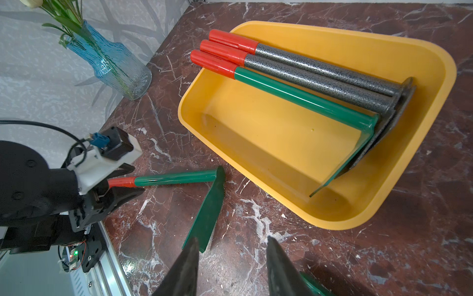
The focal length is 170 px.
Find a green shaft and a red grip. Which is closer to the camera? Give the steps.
Green shaft: at (355, 119), depth ≈ 23.7 cm
Red grip: at (230, 39), depth ≈ 32.5 cm
Compare the depths: 23.7 < 32.5
Closer: green shaft
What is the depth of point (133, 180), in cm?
40.6
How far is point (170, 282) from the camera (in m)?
0.064
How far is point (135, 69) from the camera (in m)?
0.520
